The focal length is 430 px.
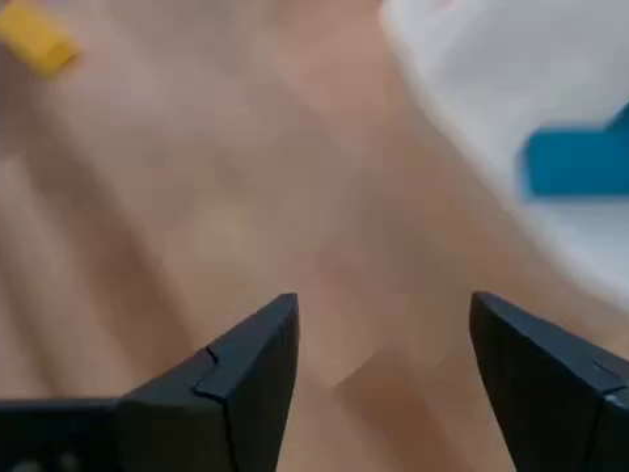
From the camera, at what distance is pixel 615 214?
0.223 meters

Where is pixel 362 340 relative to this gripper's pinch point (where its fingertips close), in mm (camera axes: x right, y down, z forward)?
(6, 37, 119)

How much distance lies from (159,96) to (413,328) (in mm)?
229

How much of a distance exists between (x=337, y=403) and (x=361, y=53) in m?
0.223

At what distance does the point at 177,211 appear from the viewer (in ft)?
0.884

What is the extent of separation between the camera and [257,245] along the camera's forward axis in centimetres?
25.4

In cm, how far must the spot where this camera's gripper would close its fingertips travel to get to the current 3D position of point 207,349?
4.9

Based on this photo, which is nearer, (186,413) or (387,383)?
(186,413)

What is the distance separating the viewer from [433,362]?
218mm

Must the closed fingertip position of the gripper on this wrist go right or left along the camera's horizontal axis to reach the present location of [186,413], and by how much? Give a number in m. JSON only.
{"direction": "left", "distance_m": 0.034}

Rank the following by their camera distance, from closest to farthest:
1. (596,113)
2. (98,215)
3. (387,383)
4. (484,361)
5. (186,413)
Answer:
(186,413) < (484,361) < (387,383) < (596,113) < (98,215)

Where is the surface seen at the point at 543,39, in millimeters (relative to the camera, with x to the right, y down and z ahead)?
(148, -127, 262)

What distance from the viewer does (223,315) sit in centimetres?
24.4

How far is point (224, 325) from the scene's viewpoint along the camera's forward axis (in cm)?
24.2

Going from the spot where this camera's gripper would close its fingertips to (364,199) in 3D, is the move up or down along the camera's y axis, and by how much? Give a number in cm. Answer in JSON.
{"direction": "up", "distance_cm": 4.0}

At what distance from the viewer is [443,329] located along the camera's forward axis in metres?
0.222

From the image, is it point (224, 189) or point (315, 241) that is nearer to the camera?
point (315, 241)

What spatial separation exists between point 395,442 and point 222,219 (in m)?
0.158

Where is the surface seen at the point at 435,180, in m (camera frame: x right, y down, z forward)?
(0.073, -0.033, 0.250)

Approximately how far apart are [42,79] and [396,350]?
31.3 centimetres

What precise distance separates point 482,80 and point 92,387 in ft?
0.962

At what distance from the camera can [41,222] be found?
0.924 ft

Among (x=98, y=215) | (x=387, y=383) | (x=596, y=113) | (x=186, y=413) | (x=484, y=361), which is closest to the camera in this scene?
(x=186, y=413)

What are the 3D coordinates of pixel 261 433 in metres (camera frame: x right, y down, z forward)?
(-0.009, 0.036, 0.077)

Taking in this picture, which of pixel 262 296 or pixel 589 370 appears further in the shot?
pixel 262 296

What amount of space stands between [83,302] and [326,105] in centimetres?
19.1

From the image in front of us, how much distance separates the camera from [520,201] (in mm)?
204
